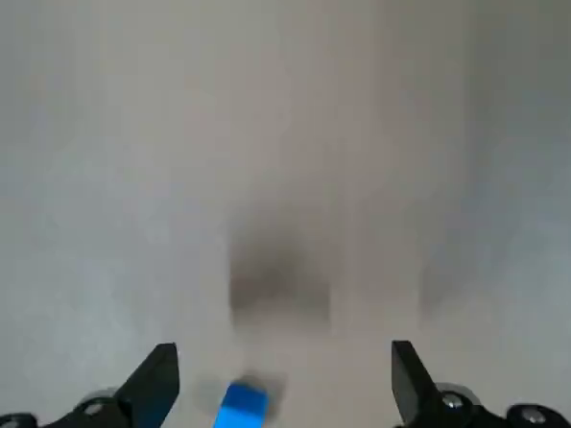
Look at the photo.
Question: Check whether the small blue cube sits less than 8 cm away from the jaw tips. (Y/N)
Answer: Y

